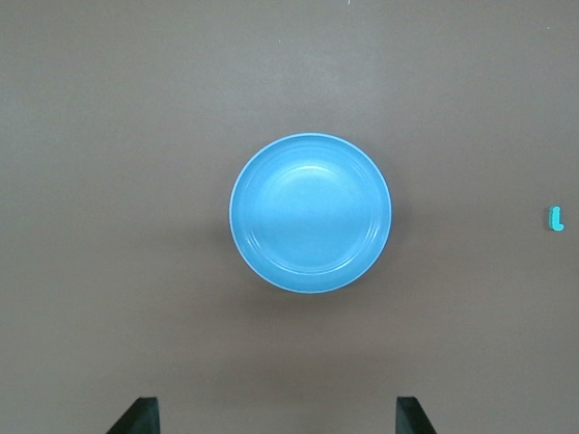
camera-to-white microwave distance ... No white microwave in this image.
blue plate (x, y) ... [310, 212]
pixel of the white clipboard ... No white clipboard visible.
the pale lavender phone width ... No pale lavender phone in this image.
